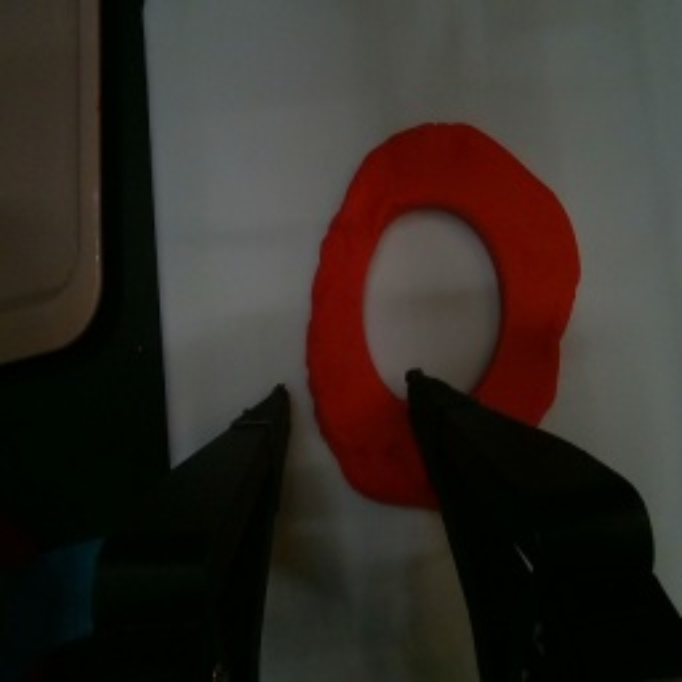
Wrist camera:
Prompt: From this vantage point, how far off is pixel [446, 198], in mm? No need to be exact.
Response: about 148 mm

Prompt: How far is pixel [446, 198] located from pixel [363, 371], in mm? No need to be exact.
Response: about 55 mm

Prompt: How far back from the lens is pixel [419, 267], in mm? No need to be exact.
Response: about 151 mm

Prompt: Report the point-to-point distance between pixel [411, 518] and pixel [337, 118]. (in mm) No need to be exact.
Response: about 111 mm

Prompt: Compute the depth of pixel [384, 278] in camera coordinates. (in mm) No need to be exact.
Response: about 150 mm

